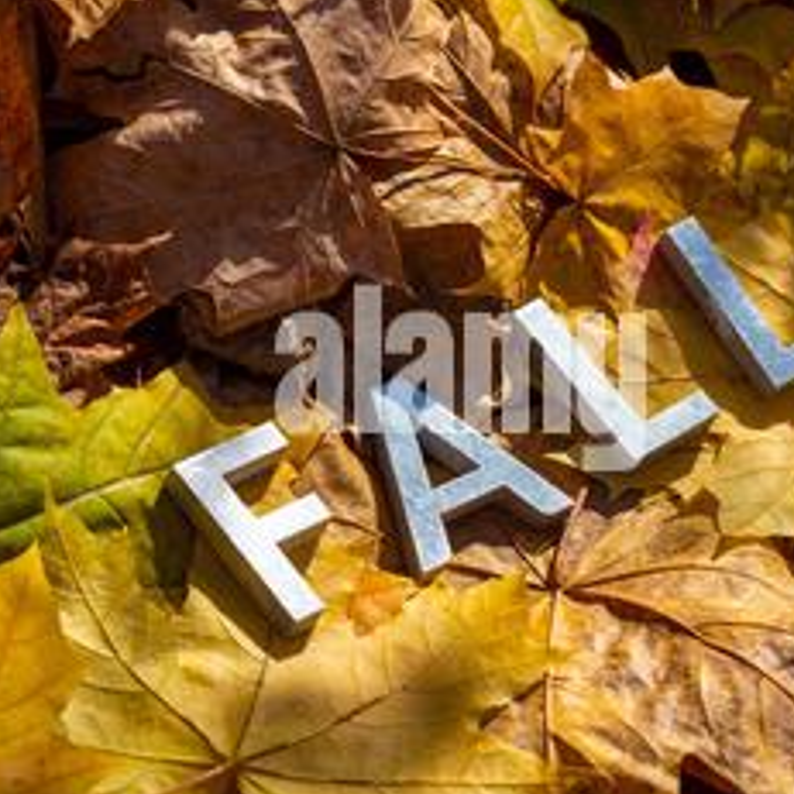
Prompt: Compute the norm of the vector from the brown dry leaf at (730,682) to the word fall at (476,455). Round it. Spell it out.
Response: Eight centimetres

Prompt: Please verify whether the lens is less than 200 centimetres from the curled dry leaf at (280,132).
Response: Yes

Prompt: How long would a straight line from pixel (754,572) to the silver metal letter at (252,531) be? Round it. Spell it out.
Response: Twelve centimetres

Prompt: In this picture, how far from the camera is the word fall at (476,455)? Round it. Spell it out.
Response: Sixty-seven centimetres

